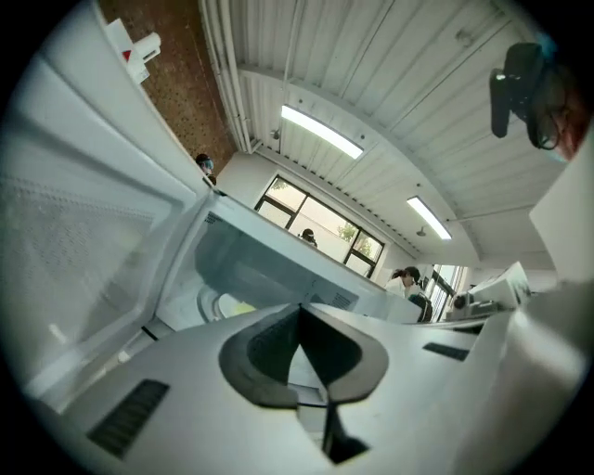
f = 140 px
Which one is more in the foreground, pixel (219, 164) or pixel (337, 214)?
pixel (219, 164)

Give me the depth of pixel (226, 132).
6.9 ft

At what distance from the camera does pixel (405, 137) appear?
4.0 ft

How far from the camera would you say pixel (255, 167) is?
9.3 ft

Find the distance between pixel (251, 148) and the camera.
8.6 ft

